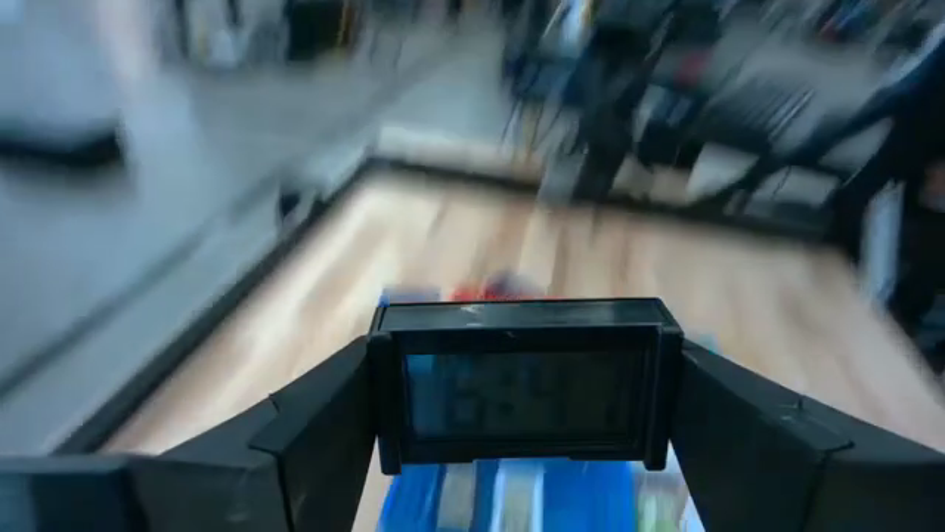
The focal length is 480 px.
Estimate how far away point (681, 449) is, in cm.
9.1
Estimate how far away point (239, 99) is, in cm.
354.1
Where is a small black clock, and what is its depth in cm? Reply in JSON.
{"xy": [520, 387], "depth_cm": 9.2}
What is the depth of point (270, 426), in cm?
6.4
